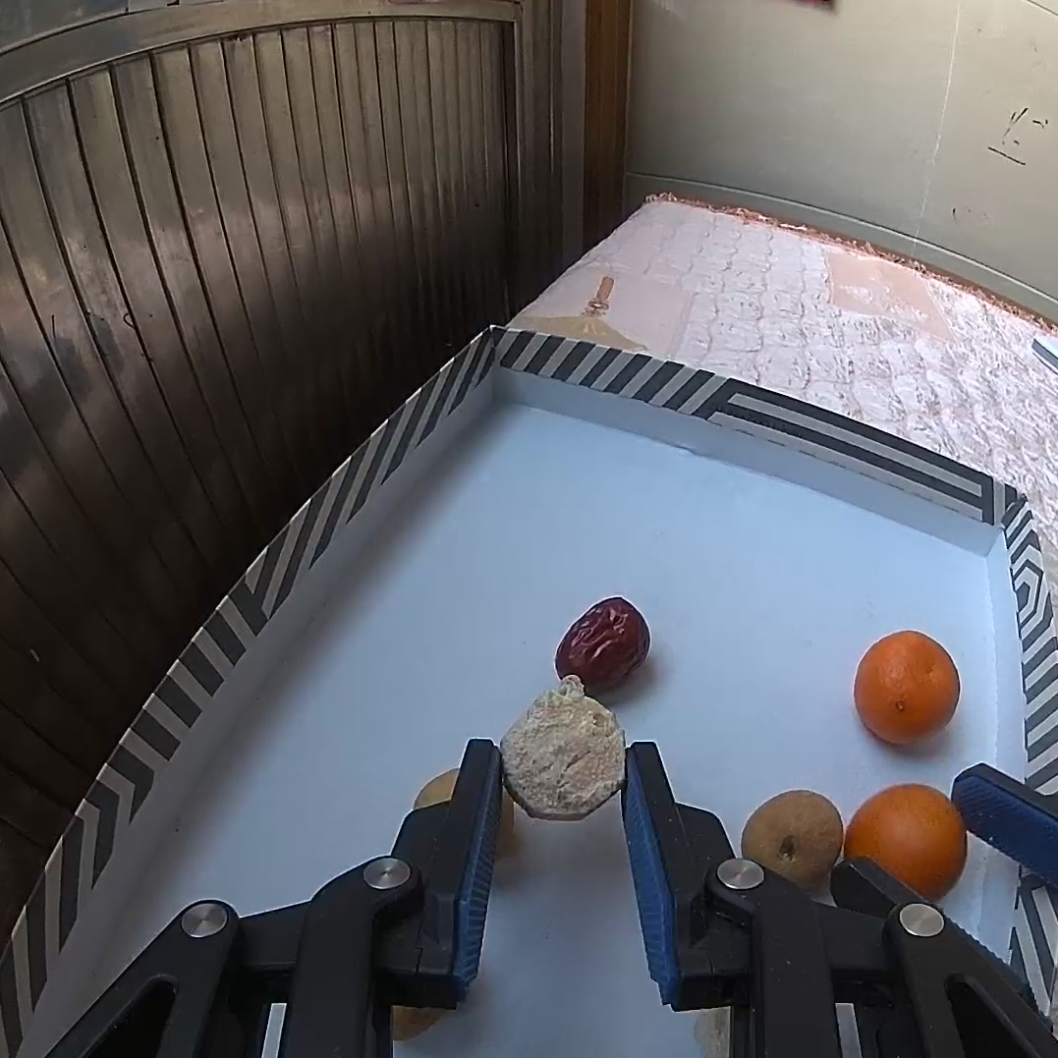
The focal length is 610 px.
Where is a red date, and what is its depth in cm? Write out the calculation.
Location: (606, 643)
Opposite edges: (577, 619), (628, 675)
Span in pixels = sqrt((628 - 577)**2 + (675 - 619)**2) = 76 px
True span ~ 2.0 cm
Depth = focal length * true span / span in pixels = 610 * 2.0 / 76 = 16.1 cm
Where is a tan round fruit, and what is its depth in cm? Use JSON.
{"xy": [792, 834], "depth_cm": 12.1}
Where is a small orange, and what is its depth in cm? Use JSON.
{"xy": [907, 679], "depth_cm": 14.0}
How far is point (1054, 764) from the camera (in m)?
0.12
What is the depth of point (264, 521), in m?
0.33
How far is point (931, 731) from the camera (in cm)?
14.1
